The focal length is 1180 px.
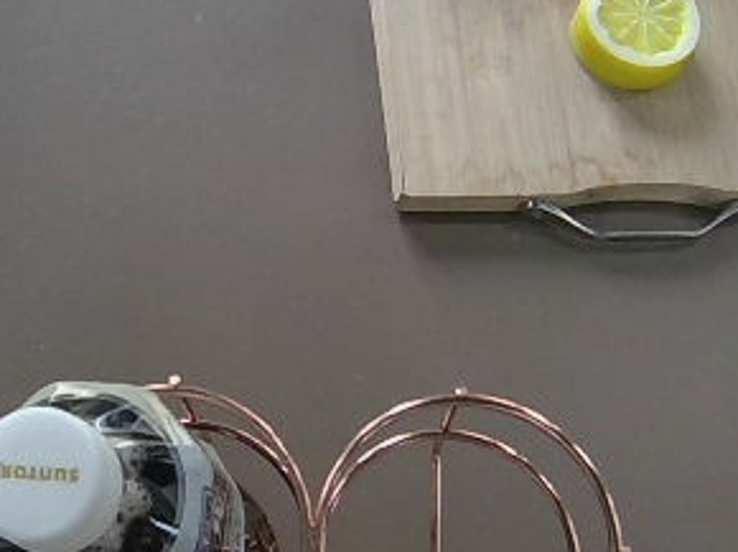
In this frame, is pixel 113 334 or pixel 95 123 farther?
pixel 95 123

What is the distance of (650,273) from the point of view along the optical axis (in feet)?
1.94

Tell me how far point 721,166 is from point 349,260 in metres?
0.19

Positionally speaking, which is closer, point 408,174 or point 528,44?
point 408,174

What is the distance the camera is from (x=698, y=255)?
0.60 m

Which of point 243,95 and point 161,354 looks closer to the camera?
point 161,354

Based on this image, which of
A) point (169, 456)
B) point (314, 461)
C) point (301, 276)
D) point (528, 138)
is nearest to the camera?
point (169, 456)

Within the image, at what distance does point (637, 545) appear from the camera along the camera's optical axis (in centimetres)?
53.2

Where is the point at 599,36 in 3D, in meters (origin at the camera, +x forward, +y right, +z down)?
(0.605, 0.110, -0.115)

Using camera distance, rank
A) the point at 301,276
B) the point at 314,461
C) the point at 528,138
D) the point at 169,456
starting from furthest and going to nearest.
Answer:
1. the point at 528,138
2. the point at 301,276
3. the point at 314,461
4. the point at 169,456

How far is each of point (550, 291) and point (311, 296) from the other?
0.11 meters

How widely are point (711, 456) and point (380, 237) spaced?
0.18 meters

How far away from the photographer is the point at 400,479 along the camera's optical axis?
1.712 ft

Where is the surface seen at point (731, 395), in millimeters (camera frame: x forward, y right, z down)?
(573, 166, 56)

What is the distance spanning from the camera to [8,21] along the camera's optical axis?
0.58m

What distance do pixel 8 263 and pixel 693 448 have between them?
32.2cm

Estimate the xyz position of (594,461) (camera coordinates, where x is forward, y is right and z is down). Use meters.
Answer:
(0.544, 0.100, 0.084)

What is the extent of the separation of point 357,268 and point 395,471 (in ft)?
0.33

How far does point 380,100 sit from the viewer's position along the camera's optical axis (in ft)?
1.98

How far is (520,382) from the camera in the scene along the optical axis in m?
0.55

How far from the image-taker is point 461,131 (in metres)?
0.59

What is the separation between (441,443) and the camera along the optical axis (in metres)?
0.53

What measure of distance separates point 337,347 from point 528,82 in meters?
0.17
